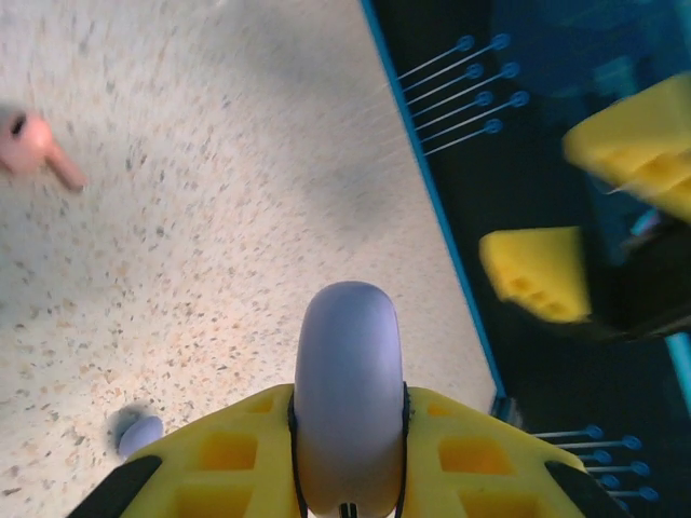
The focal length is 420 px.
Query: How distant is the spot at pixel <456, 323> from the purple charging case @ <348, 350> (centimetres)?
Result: About 42.8 centimeters apart.
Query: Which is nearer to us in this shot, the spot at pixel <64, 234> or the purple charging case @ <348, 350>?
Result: It's the purple charging case @ <348, 350>.
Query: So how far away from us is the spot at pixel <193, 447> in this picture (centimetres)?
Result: Approximately 6.7 centimeters.
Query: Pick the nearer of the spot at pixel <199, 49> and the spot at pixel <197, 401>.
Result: The closer one is the spot at pixel <197, 401>.
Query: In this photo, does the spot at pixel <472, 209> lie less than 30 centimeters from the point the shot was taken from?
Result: Nope.
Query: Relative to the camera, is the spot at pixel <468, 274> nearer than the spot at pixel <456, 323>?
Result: Nope.
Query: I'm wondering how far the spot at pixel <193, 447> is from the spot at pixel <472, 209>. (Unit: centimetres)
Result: 54.7 centimeters or so.
